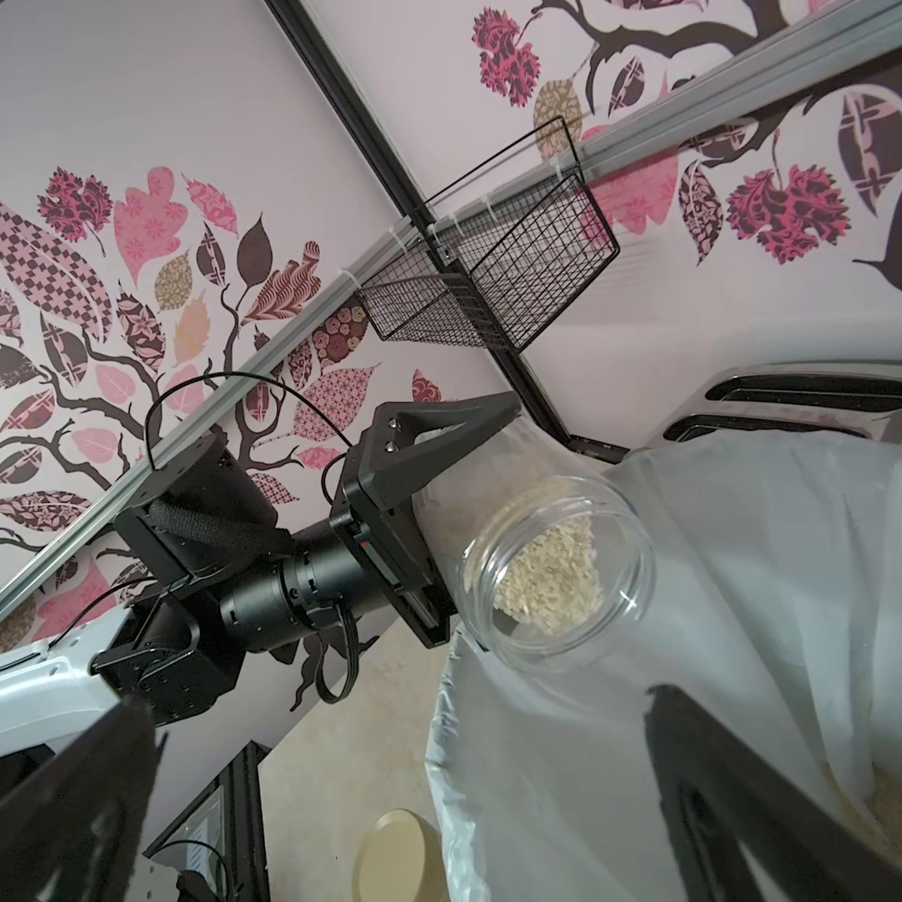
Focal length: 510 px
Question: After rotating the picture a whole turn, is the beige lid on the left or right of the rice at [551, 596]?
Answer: left

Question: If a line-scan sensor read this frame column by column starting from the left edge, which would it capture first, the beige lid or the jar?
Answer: the beige lid

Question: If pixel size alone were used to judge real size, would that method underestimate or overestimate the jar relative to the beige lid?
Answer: overestimate

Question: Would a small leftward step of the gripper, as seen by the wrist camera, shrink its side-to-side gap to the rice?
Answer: no

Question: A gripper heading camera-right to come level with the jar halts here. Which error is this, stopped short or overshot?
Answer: stopped short

